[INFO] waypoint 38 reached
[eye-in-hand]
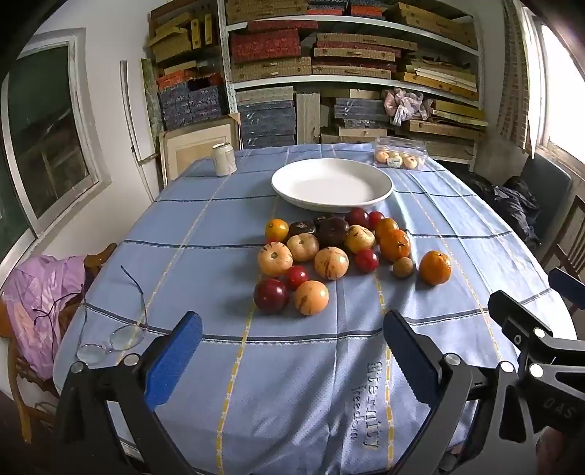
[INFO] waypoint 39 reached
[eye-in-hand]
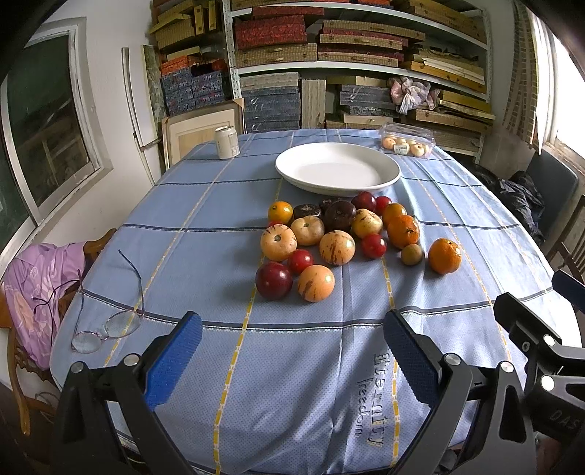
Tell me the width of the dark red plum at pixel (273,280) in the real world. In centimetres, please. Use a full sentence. The physical width of the dark red plum at pixel (273,280) comes out to 4.0cm.
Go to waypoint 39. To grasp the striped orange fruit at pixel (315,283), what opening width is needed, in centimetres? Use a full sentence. The striped orange fruit at pixel (315,283) is roughly 3.9cm across.
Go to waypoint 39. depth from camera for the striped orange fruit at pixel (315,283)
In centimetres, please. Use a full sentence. The distance from the camera to the striped orange fruit at pixel (315,283) is 23.0cm.
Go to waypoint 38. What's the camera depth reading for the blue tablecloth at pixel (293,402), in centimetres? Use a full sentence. The blue tablecloth at pixel (293,402) sits 17.3cm from the camera.
